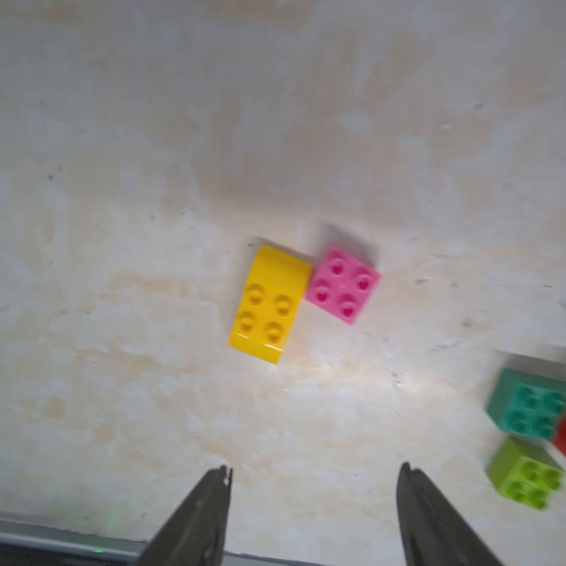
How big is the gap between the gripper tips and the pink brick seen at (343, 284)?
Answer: roughly 10.1 centimeters
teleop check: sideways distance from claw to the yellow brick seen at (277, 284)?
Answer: 1.6 centimeters left
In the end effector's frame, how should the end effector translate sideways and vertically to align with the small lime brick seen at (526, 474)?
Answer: 13.8 centimeters right, then 9.4 centimeters down
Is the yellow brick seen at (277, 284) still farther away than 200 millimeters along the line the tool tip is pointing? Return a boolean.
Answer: false
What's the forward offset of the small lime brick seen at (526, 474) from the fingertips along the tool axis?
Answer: roughly 6.9 centimeters
